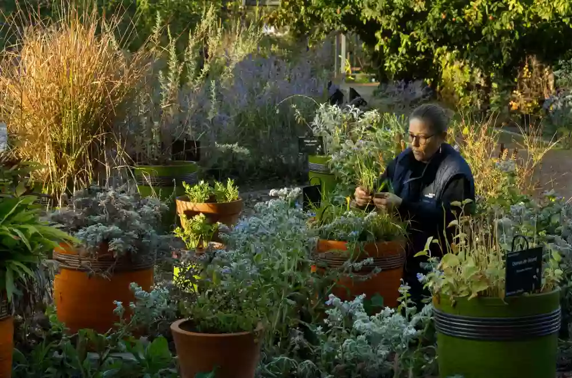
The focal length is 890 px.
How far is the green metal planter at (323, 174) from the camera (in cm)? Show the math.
Edges: (322, 155), (322, 192)
Actual size ≈ 27.3 cm
Size in the image = 192 − 155 = 37 px
Distance from the camera = focal length × actual size ÷ size in the image = 890 × 27.3 ÷ 37 = 656.7 cm
